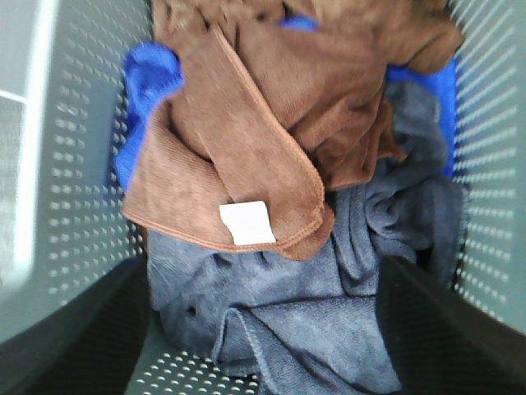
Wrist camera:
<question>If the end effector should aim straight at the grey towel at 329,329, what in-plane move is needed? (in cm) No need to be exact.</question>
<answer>4 cm right, then 11 cm down</answer>
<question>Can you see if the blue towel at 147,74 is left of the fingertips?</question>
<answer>yes</answer>
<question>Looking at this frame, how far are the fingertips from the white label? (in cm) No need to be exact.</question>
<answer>about 13 cm</answer>
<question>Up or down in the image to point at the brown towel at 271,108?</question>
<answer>up</answer>
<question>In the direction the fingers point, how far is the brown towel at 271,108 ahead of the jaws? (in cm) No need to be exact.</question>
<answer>about 14 cm</answer>
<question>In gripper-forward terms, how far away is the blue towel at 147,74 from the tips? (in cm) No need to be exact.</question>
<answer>about 23 cm</answer>
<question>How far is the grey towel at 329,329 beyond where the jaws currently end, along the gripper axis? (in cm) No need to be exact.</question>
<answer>about 10 cm</answer>
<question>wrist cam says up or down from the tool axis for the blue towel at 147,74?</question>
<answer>up</answer>
